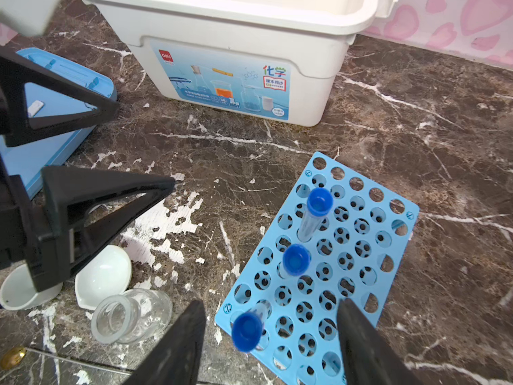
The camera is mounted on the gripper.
Prompt: After spinning the image half a turn, is the white cup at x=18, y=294 on the right-hand side?
Response: yes

Prompt: To get closer to the white cup, which way should the gripper slide sideways in the camera's view, right or left?
Response: left

